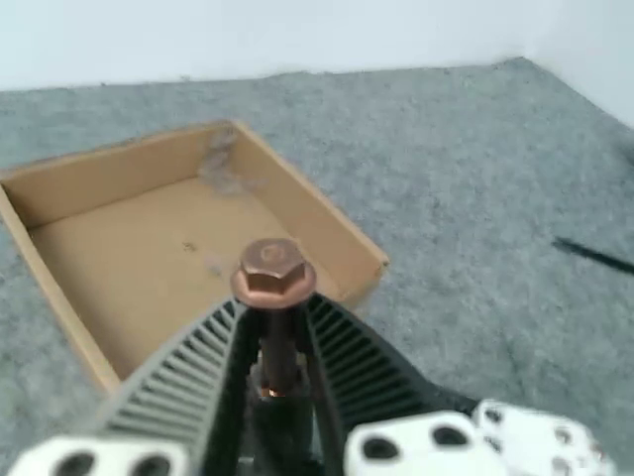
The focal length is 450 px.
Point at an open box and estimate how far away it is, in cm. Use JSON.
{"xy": [69, 193], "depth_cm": 26.5}
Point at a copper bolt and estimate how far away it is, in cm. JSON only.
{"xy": [274, 273], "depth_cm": 10.3}
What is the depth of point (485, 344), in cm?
26.6
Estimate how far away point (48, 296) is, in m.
0.193
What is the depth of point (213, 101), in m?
0.406
